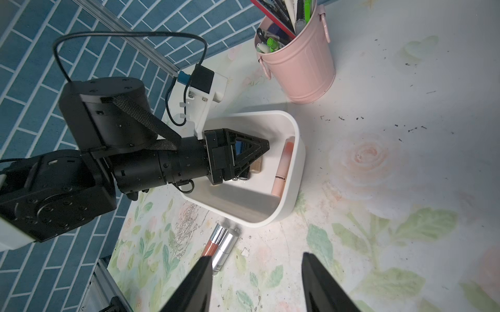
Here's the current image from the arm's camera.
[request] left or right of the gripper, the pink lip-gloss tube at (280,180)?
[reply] Right.
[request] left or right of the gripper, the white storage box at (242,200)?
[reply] Left.
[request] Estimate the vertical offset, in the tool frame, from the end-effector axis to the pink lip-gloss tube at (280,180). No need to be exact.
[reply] 66 mm down.
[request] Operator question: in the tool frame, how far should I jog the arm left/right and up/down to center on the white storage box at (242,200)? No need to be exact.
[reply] 22 mm left, then 128 mm down.
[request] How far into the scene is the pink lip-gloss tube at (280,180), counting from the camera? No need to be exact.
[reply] 287 mm.
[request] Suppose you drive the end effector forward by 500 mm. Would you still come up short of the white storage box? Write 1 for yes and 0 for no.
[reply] 0
